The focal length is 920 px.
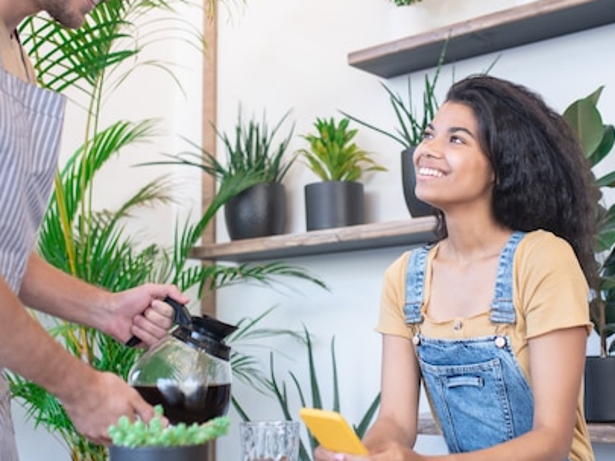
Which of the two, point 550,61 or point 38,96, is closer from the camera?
point 38,96

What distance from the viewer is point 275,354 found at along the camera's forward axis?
3312 mm

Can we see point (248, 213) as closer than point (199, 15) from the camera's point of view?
Yes

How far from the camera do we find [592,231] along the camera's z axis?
1808 millimetres

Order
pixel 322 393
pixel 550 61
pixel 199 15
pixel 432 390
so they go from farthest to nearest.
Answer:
pixel 199 15
pixel 322 393
pixel 550 61
pixel 432 390

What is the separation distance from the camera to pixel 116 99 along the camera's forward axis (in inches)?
137

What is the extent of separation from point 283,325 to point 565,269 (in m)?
1.83

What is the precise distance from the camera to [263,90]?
3.46 meters

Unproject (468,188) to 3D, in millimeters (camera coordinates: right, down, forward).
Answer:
(308, -80, 1744)

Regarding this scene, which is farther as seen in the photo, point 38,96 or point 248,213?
point 248,213

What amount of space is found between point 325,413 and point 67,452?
2.24 m

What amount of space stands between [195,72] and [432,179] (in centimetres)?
215

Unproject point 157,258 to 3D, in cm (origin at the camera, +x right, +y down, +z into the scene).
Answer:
(-57, 11, 350)

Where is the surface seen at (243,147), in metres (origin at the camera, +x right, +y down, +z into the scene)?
(-0.24, -0.31, 3.41)

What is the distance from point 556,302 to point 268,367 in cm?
192

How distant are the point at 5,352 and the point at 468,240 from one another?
3.18 ft

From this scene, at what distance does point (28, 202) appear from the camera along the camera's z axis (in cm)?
126

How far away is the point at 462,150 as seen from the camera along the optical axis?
1.77 metres

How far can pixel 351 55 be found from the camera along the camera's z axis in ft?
9.40

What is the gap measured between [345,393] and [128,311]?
70.4 inches

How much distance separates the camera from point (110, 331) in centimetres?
144

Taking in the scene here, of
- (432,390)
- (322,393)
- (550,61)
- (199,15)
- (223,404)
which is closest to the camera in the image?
(223,404)

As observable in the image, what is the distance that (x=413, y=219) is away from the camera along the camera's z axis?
265cm
